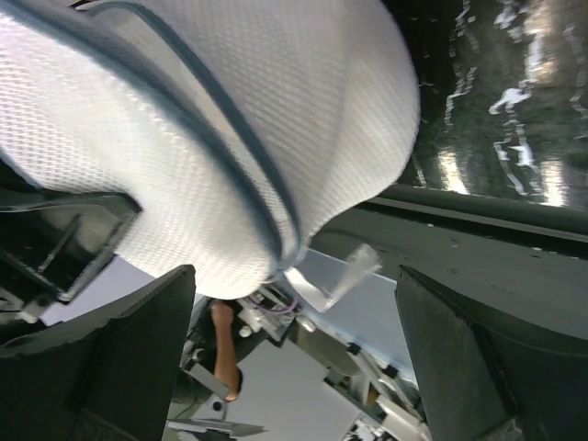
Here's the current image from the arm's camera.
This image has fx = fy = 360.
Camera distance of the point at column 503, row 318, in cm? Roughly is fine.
9

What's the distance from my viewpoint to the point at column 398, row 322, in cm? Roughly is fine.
55

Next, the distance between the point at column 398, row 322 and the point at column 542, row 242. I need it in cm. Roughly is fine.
33

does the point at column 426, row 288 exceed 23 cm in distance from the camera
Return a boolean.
false

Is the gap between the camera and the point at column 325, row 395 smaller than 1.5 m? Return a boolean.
false

